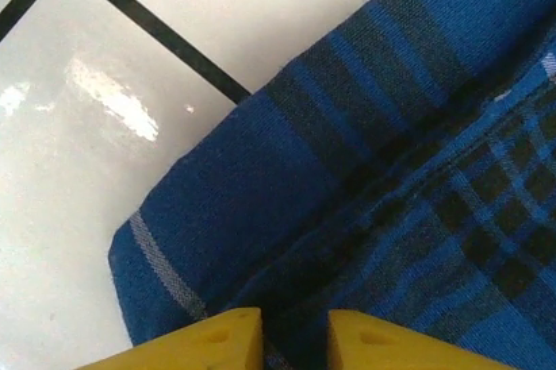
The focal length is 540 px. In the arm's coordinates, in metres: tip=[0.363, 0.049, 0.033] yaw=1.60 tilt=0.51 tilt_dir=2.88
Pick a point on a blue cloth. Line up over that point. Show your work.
Blue cloth: at (505, 153)
Spot straight below the gripper: (285, 319)
Offset right in the picture: about 0.046 m
Offset up in the picture: about 0.032 m
Picture right, in the arm's axes = (cos(yaw), sin(yaw)) = (cos(1.60), sin(1.60)) = (-0.029, 1.000)
Picture up, in the arm's axes = (-sin(yaw), cos(yaw)) = (-1.000, -0.029)
Move = offset right * picture right + offset up * picture up = 0.046 * (-0.029, 1.000) + 0.032 * (-1.000, -0.029) = (-0.033, 0.045) m
New position = tip + move = (0.363, 0.049) + (-0.033, 0.045) = (0.330, 0.094) m
Distance to move = sqrt((-0.033)^2 + 0.045^2) = 0.056 m
Lined up to begin with (within 0.02 m)? 0.056 >= 0.02, so no
